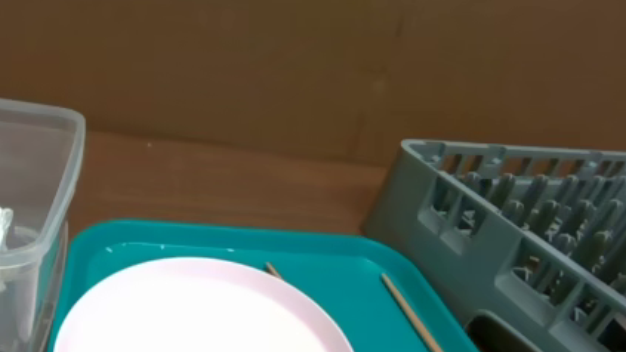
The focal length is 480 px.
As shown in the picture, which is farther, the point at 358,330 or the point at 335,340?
the point at 358,330

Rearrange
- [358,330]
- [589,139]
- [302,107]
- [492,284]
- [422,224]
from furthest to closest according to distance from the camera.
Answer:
1. [589,139]
2. [302,107]
3. [422,224]
4. [492,284]
5. [358,330]

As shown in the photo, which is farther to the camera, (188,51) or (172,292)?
(188,51)

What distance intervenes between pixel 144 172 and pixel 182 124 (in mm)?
110

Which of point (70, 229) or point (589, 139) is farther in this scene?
point (589, 139)

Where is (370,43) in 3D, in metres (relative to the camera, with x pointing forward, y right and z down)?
(0.620, 0.068, -0.162)

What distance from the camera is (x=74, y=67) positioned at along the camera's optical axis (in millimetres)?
528

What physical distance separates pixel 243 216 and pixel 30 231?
19.9cm

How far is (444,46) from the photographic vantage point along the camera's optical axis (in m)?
0.652

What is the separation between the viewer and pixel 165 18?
1.751 ft

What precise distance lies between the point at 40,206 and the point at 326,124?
1.269 ft

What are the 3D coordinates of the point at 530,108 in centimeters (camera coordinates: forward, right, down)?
(74.0, 30.7, -9.4)

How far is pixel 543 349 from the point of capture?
1.184 ft

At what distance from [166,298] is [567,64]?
2.117ft

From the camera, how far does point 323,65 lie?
0.614 m

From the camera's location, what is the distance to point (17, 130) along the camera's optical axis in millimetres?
325

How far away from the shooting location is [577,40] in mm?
708

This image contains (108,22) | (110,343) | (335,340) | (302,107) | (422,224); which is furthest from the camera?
(302,107)

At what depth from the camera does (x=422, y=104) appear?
68.2 centimetres

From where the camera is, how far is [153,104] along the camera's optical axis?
1.876 feet

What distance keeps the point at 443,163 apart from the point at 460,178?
0.102 feet

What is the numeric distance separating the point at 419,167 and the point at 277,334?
22.1 centimetres

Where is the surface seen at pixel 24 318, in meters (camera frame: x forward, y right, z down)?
(0.220, -0.145, 0.071)
